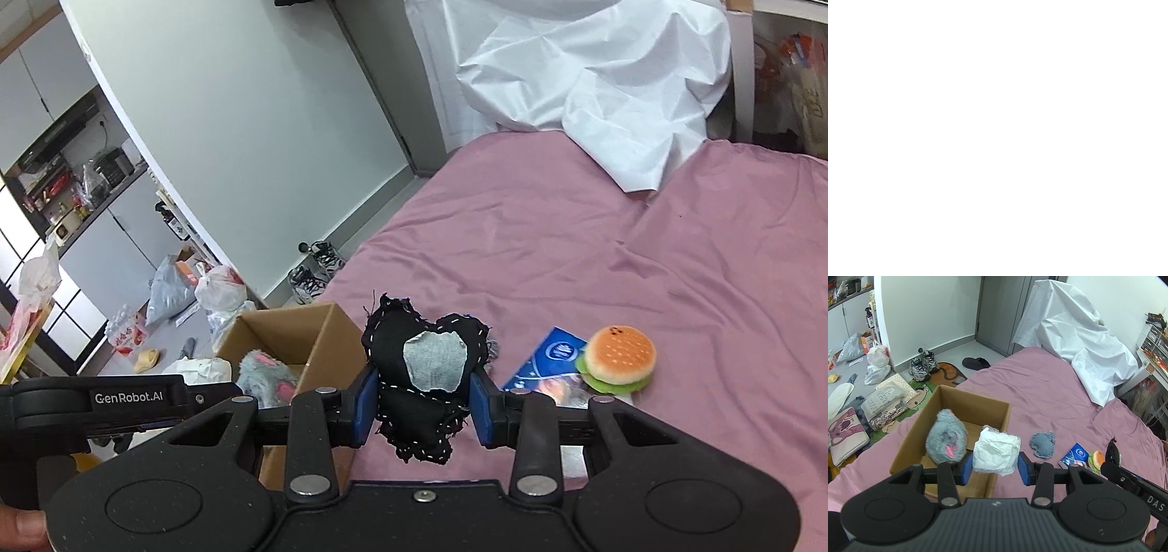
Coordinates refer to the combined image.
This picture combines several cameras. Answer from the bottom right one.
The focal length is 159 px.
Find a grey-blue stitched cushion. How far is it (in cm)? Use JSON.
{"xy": [1042, 444], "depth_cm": 34.3}
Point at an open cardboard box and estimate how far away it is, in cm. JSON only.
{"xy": [976, 408], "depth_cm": 33.0}
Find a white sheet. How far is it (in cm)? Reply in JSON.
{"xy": [1079, 346], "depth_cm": 64.2}
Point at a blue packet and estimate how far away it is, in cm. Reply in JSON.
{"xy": [1074, 454], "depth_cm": 32.8}
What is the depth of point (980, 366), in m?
1.214
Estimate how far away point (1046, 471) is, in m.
0.089
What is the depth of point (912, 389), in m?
0.995
